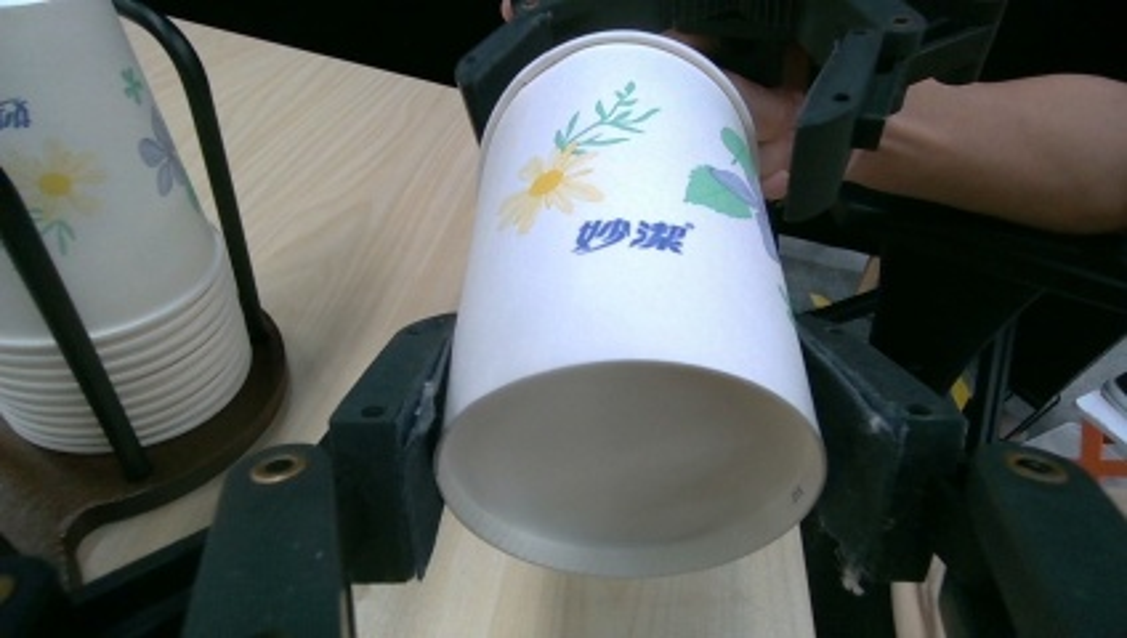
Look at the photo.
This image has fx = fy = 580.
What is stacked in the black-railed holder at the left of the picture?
Paper cups

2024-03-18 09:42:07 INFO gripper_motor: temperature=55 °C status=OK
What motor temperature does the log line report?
55 °C

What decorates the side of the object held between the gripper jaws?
It has a yellow flower, green leaves and blue Chinese characters printed on a white surface.

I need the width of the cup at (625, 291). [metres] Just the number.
0.05

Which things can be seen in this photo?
There are paper cups, a holder with a brown base, dark gripper parts, a light wooden table and a person's arm.

